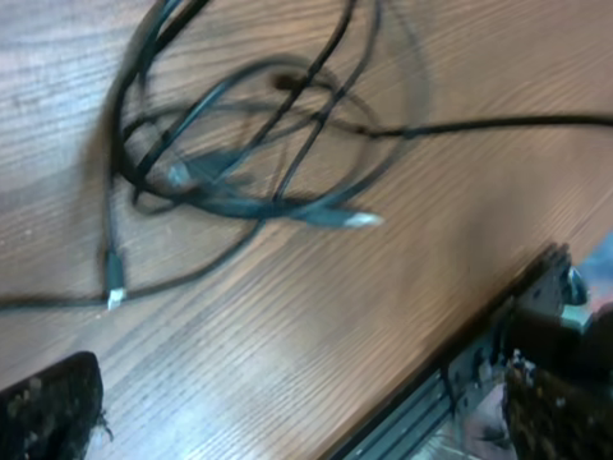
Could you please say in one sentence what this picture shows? The picture shows a slightly blurry close-up of tangled black cables with metal-tipped connectors on a wood-grain surface.
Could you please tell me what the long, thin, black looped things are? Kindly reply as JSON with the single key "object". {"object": "cables"}
Which sits closer to the camera, the spot at (187, 398) or the spot at (98, 142), in this frame? the spot at (98, 142)
Give me the range from the camera to the silver plug @ (355, 220). 14.1 inches
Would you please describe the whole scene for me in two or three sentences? Black cables lie in a loose tangle on a brown wood-grain surface, with a few silver-tipped connectors visible among the loops. A dark, slatted object sits towards the lower right, with some blurry blue and pink colours beyond it. Dark, speckled gripper parts show at the bottom corners.
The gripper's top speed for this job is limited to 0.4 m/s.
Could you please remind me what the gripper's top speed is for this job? The gripper's top speed for this job is 0.4 m/s.
